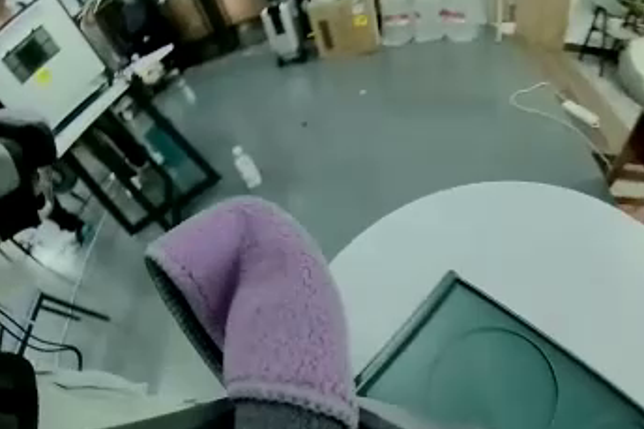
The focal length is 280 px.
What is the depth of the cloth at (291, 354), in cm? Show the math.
Actual size: about 4.3 cm
Opposite edges: (221, 382), (347, 332)
Apparent size = sqrt((347 - 221)^2 + (382 - 332)^2) = 136 px
Distance = focal length * actual size / apparent size = 280 * 4.3 / 136 = 8.9 cm
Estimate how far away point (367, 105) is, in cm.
159.9
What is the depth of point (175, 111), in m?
2.494
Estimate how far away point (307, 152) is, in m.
1.513
